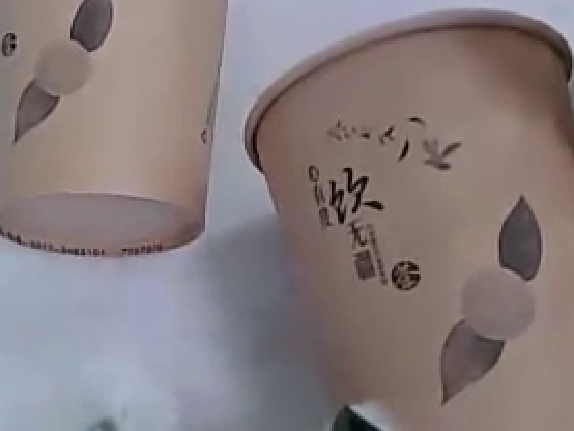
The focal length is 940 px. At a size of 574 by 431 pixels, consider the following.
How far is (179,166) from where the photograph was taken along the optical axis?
0.21 meters

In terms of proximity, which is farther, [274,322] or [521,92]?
[274,322]

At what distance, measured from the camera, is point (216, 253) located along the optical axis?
25.4 cm

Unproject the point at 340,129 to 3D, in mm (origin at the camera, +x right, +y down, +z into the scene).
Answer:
(10, -16, 186)

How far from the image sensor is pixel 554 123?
0.612 feet

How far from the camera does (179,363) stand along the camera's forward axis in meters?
0.24

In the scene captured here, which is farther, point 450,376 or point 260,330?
point 260,330

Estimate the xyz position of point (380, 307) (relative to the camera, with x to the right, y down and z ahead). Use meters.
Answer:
(0.017, 0.017, 0.180)

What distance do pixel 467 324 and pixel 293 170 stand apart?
4.7 cm

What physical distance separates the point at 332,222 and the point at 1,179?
76 millimetres

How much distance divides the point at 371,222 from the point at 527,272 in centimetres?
2.9

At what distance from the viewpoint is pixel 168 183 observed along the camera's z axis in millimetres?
208

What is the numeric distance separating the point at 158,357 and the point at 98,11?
0.305 ft

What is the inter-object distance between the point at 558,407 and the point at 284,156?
7.0 cm

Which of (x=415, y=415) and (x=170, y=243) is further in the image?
(x=170, y=243)

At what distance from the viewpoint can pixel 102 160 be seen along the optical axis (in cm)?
20.0

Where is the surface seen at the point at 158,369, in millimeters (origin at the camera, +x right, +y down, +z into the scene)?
(-33, 41, 244)

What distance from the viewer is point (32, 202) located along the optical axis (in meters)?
0.20

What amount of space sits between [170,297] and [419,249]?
3.63 inches

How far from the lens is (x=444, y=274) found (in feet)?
0.58

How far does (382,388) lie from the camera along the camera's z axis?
0.584 feet
